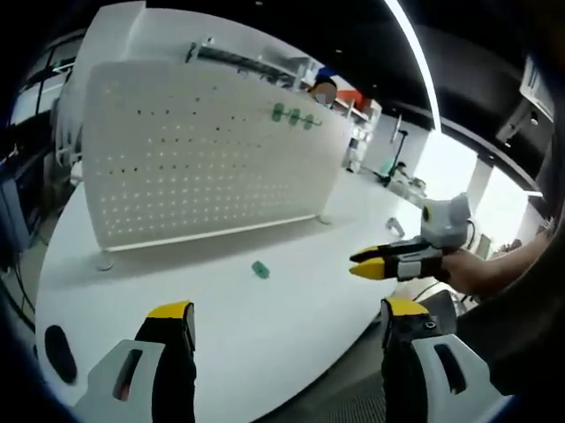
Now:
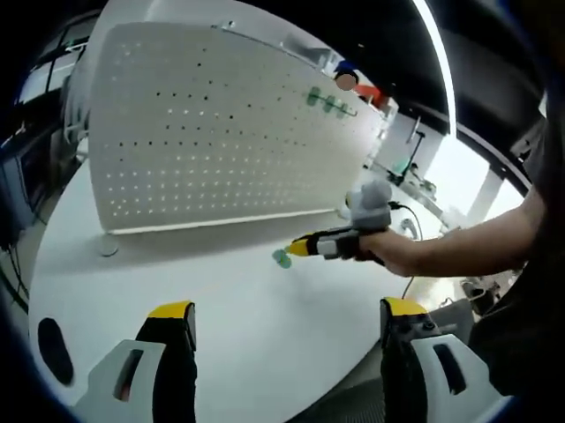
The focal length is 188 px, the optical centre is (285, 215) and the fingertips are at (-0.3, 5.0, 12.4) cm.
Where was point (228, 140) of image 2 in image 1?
[207, 161]
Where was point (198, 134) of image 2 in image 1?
[178, 158]
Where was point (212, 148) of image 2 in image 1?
[194, 169]
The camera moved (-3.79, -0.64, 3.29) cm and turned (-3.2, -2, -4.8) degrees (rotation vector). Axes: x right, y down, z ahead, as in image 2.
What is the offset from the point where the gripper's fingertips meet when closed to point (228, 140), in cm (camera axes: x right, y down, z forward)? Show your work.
Same point in image 1: (207, 161)
Lens distortion: too large to triangulate
Depth by eye: about 29.8 cm
Right of the camera: about -10.0 cm
Down from the camera: about -13.0 cm
From the fingertips = (right, down, depth) - fingertips = (-10.0, -13.0, 29.8) - (-0.3, 5.0, 12.4) = (-9.7, -18.0, 17.4) cm
Is that point where the fingertips would close? no
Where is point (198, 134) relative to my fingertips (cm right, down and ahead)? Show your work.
Same point in image 1: (178, 158)
Lens distortion: too large to triangulate
Depth by eye: about 26.0 cm
Right of the camera: about -14.2 cm
Down from the camera: about -13.1 cm
From the fingertips = (right, down, depth) - fingertips = (-14.2, -13.1, 26.0) - (-0.3, 5.0, 12.4) = (-13.9, -18.1, 13.6) cm
Is that point where the fingertips would close? no
